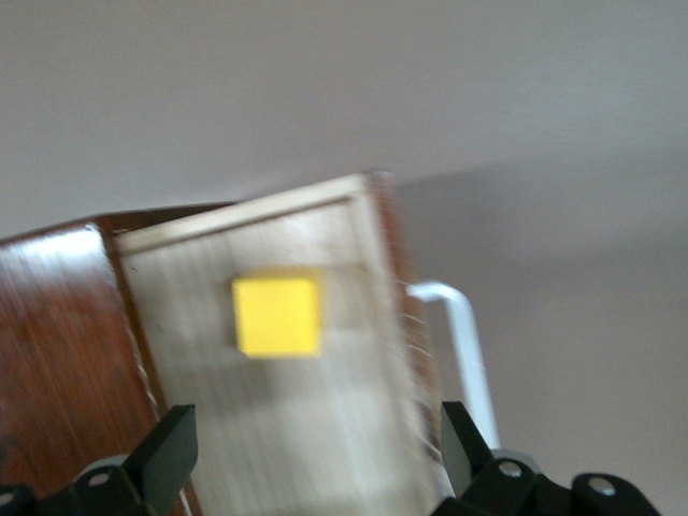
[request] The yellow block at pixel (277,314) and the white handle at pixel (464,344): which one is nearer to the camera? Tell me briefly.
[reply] The yellow block, I think.
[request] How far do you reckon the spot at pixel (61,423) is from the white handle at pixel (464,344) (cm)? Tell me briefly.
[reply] Straight line: 24.4 cm.
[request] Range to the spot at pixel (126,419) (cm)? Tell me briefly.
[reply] 22.0 cm, roughly.
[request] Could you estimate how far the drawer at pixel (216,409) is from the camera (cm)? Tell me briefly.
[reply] Its depth is about 27.7 cm.
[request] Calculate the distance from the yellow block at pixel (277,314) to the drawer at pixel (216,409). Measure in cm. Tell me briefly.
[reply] ~10.1 cm
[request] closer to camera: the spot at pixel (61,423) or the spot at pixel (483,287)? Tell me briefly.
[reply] That would be the spot at pixel (61,423).
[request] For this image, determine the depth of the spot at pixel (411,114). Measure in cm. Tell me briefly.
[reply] Roughly 38.8 cm from the viewpoint.
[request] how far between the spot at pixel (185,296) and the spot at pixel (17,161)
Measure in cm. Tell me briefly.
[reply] My estimate is 33.8 cm.
